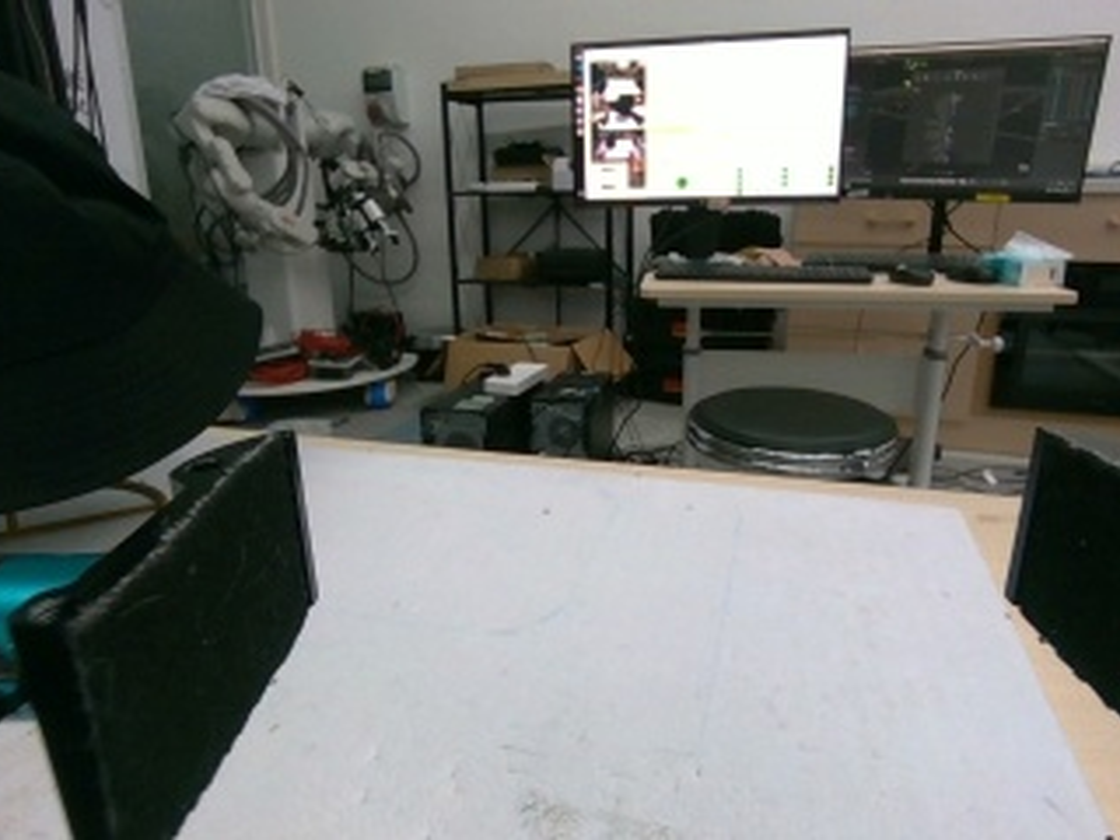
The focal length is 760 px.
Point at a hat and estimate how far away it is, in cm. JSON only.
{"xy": [1, 299], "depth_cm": 34.2}
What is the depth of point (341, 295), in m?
3.595
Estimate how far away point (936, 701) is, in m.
0.280
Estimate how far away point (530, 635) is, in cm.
32.7
